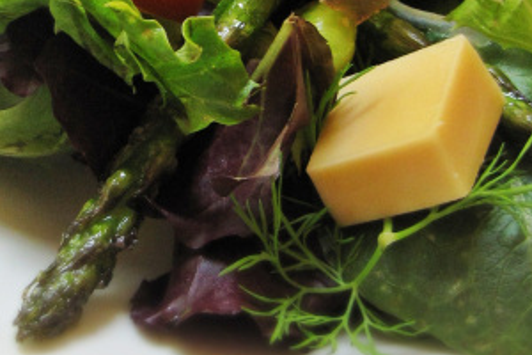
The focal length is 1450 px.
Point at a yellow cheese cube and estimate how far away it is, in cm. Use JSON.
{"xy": [406, 134], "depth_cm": 20.5}
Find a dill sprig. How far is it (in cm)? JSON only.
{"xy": [348, 261], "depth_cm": 21.5}
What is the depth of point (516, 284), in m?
0.208
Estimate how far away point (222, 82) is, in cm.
21.4
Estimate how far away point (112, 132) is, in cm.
22.5
